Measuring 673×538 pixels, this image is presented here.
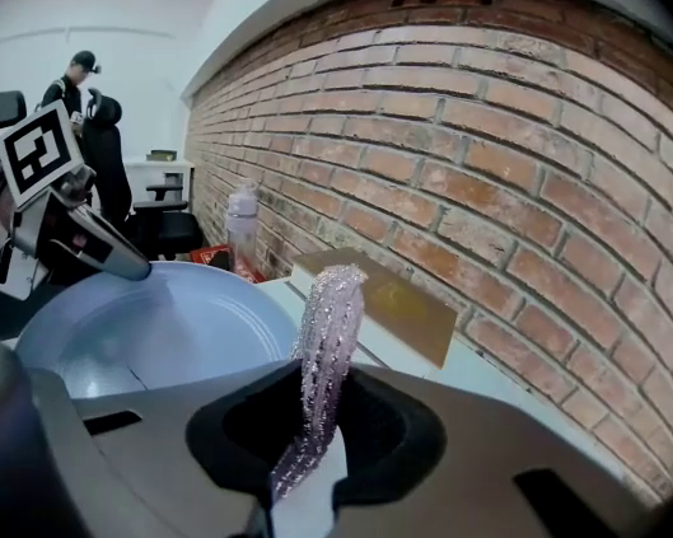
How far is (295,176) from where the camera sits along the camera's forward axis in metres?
0.470

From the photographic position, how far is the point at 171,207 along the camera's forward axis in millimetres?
641

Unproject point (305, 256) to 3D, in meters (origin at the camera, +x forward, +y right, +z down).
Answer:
(0.275, -0.044, -0.018)

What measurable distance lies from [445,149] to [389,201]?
129 mm

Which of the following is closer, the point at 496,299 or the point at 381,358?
the point at 381,358

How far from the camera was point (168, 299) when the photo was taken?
159 millimetres

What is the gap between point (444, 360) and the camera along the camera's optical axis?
0.557ft

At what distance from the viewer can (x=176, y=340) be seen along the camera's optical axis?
146 mm

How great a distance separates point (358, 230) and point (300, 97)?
0.425m

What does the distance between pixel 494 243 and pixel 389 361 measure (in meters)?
0.225

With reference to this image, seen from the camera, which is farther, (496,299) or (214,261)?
(214,261)

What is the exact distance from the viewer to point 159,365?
12.5 cm

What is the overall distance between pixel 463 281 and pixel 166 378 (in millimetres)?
390

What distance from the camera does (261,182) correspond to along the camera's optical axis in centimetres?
58.2

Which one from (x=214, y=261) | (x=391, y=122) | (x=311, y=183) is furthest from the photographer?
(x=214, y=261)

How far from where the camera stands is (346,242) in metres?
0.405

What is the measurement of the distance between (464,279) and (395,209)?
16.5 cm

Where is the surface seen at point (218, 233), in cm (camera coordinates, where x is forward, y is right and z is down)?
(93.2, -64.8, -19.4)

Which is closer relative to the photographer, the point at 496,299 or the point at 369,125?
the point at 496,299

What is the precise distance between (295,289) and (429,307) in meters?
0.190

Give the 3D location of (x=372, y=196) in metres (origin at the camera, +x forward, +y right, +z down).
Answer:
(0.350, 0.069, -0.137)

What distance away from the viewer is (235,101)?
655mm

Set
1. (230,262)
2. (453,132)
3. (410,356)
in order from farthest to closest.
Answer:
(230,262) → (453,132) → (410,356)
